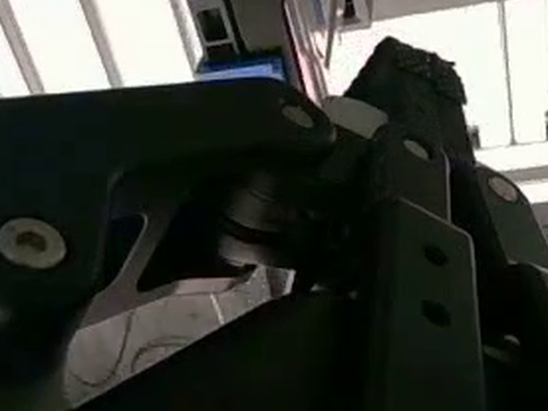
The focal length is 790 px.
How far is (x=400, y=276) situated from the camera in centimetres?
8.5

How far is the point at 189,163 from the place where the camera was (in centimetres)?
9.8

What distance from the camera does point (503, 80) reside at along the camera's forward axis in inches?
13.88

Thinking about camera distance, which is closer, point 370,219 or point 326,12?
point 370,219

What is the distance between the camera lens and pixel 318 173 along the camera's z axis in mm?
111

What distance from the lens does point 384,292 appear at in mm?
82

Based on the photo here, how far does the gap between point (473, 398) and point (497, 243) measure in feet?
0.132

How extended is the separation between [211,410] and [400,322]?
20mm

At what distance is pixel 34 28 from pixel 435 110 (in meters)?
0.270

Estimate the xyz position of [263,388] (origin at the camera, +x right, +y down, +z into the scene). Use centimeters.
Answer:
(-0.1, 1.7, 7.6)

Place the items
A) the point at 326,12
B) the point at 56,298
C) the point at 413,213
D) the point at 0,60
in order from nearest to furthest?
the point at 56,298
the point at 413,213
the point at 326,12
the point at 0,60

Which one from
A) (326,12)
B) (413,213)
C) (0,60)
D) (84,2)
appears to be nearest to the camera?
(413,213)

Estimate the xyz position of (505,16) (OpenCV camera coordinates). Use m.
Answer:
(0.102, -0.083, 0.334)

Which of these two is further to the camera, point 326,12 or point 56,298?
point 326,12

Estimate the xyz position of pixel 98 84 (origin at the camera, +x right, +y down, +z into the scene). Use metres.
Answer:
(-0.083, -0.058, 0.382)

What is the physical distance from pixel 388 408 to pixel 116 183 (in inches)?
1.53

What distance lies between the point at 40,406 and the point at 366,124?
2.82 inches

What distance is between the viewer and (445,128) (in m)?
0.139

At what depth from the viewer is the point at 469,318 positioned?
3.35 inches

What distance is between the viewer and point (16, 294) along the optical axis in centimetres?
7.1

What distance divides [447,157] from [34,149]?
0.226 feet

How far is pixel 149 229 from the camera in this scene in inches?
3.95
